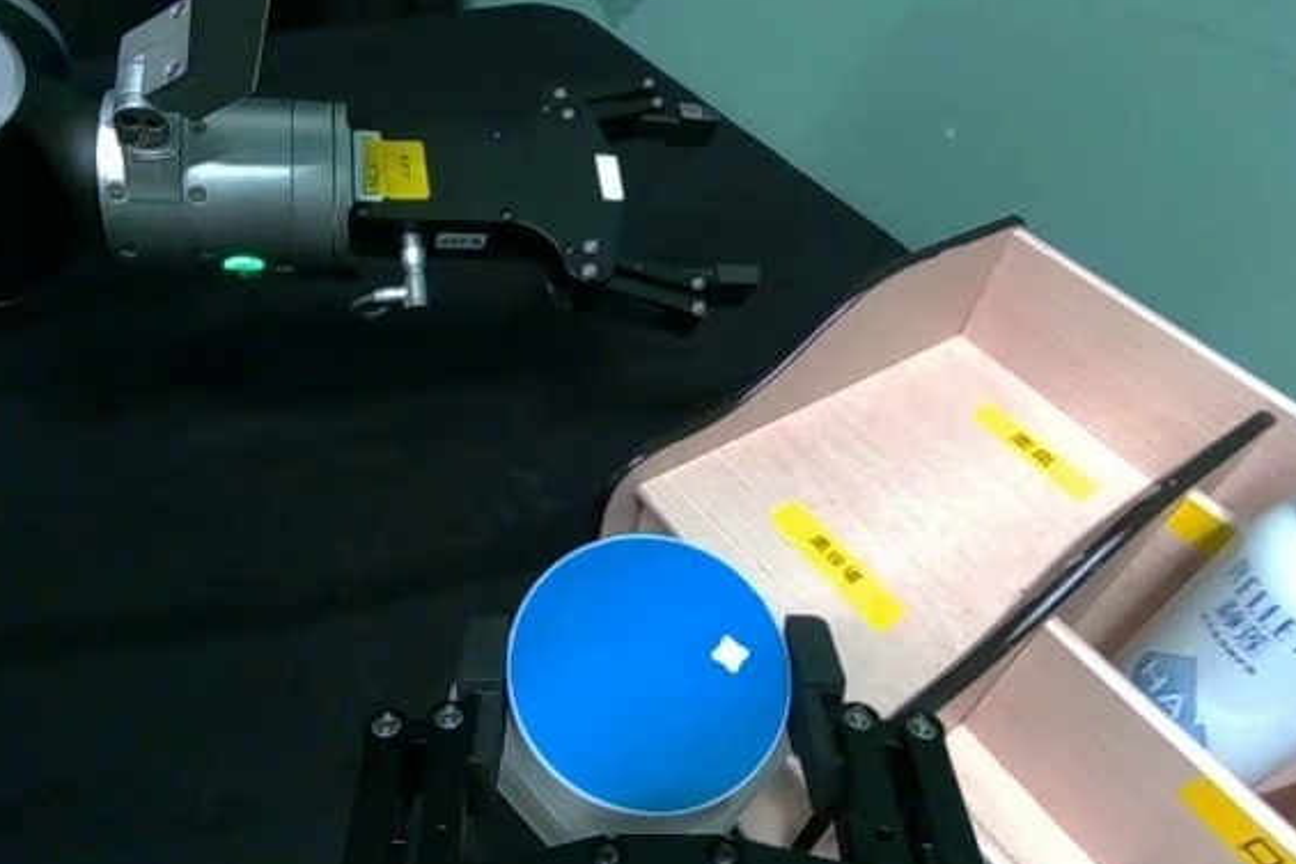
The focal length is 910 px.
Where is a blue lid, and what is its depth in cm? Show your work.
Pixel: (648, 663)
Opposite edges: (510, 673), (787, 673)
Span in pixels = 787 - 510 = 277 px
Actual span ≈ 4.7 cm
Distance = focal length × actual span / span in pixels = 910 × 4.7 / 277 = 15.4 cm
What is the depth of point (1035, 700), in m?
0.260
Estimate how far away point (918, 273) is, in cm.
32.3
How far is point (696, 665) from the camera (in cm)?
15.3
